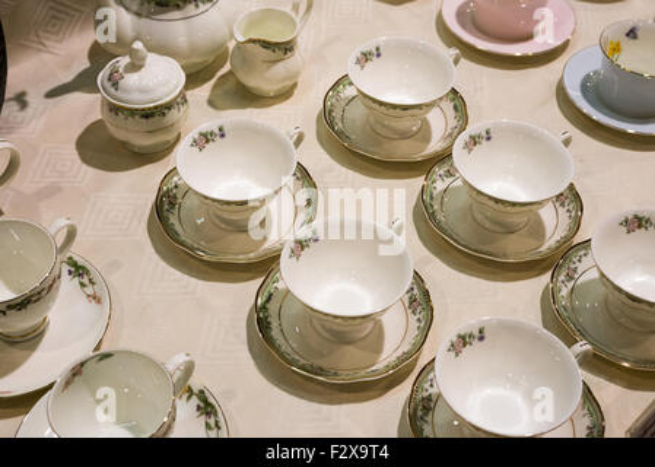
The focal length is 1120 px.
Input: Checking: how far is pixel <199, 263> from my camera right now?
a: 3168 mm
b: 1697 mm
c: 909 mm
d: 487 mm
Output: c
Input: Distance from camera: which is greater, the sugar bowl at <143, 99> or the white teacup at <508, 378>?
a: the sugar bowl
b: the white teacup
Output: a
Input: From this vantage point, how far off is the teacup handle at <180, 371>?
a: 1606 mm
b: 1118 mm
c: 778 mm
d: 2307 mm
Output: c
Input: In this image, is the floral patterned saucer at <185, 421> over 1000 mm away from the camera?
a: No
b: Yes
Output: a
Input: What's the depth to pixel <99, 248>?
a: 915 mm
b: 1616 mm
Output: a
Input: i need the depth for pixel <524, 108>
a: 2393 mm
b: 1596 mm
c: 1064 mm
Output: c
